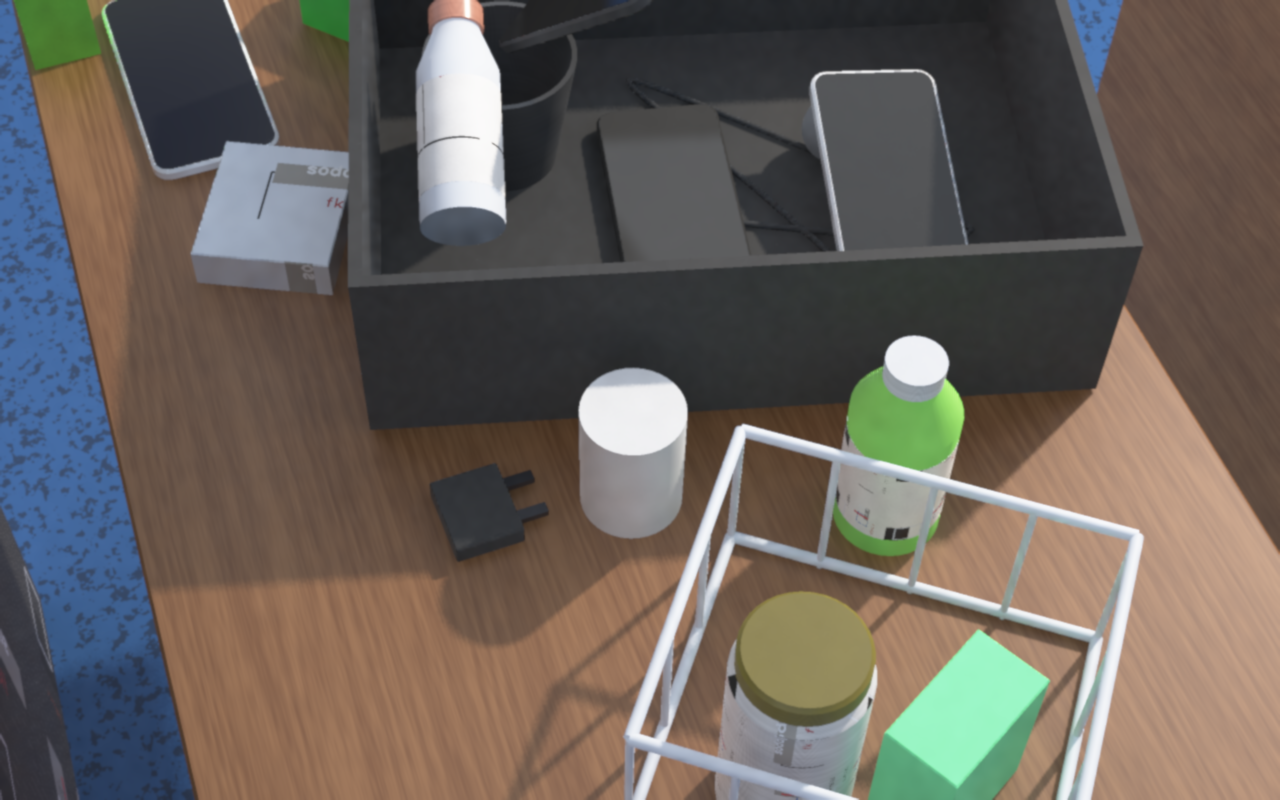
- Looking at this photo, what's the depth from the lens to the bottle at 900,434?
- ~969mm
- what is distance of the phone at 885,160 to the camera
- ~1153mm
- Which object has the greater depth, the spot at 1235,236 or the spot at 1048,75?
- The spot at 1235,236
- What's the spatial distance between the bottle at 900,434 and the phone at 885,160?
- ~240mm
